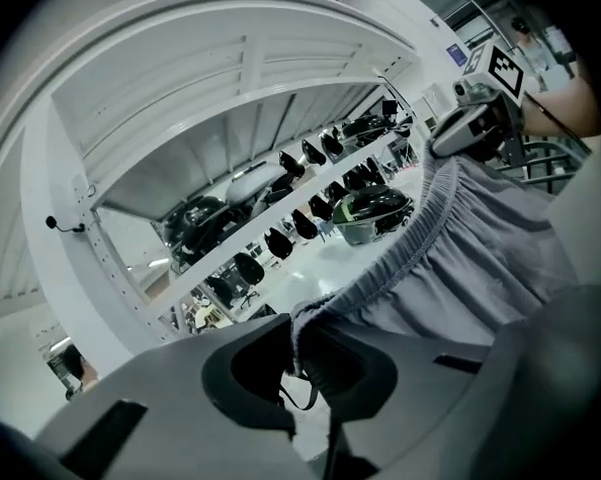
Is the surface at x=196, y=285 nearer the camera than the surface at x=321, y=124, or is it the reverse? It looks like the surface at x=196, y=285 is nearer.
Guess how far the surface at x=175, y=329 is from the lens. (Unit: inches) The surface at x=175, y=329 sits about 14.5 inches away.
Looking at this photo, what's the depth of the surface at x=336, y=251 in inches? Around 38.9 inches.
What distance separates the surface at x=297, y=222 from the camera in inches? It's roughly 46.9 inches from the lens.
